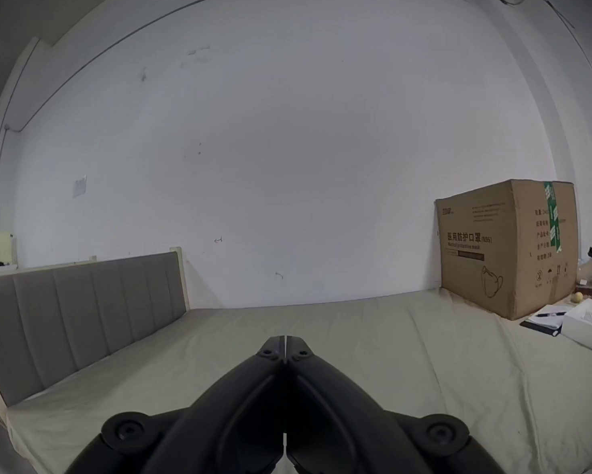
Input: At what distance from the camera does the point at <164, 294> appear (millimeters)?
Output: About 1020 millimeters.
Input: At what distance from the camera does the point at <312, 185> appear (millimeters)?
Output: About 1207 millimeters.
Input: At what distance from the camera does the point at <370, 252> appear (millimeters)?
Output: About 1184 millimeters.
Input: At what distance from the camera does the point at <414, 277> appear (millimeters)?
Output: About 1162 millimeters.
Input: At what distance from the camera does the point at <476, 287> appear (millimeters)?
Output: About 795 millimeters.
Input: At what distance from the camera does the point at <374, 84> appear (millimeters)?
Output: About 1160 millimeters.
